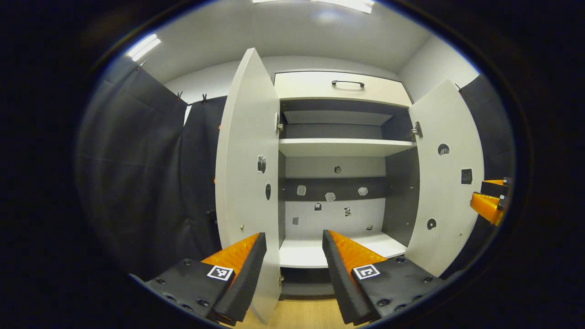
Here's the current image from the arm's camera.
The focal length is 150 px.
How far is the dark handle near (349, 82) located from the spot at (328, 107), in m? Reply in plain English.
The dark handle near (349, 82) and the spot at (328, 107) are 0.07 meters apart.

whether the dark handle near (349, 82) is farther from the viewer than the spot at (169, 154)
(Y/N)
N

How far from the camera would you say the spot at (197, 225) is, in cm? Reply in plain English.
The spot at (197, 225) appears at a camera distance of 65 centimeters.

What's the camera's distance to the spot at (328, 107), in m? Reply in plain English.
From where the picture was taken, the spot at (328, 107) is about 0.24 meters away.

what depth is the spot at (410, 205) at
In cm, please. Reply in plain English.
The spot at (410, 205) lies at roughly 20 centimeters from the camera.

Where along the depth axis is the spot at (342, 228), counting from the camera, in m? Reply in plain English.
The spot at (342, 228) appears at a camera distance of 0.33 meters.

